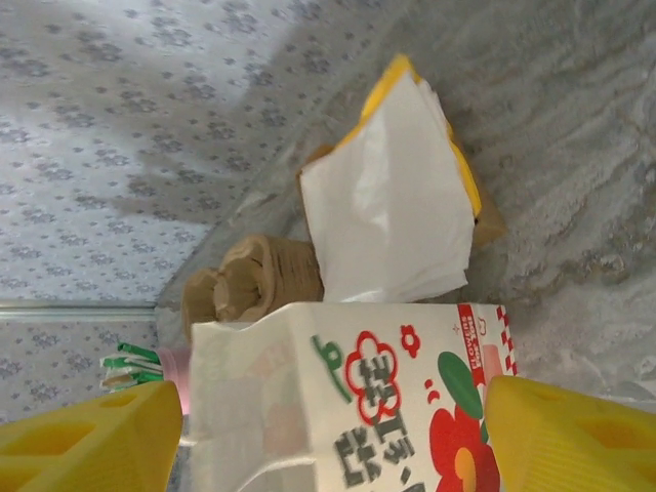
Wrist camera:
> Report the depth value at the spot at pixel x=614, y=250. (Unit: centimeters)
32.8 centimeters
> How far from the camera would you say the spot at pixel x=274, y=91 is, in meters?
0.616 meters
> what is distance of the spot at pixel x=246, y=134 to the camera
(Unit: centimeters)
67.1 centimeters
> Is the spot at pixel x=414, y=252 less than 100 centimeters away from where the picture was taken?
yes
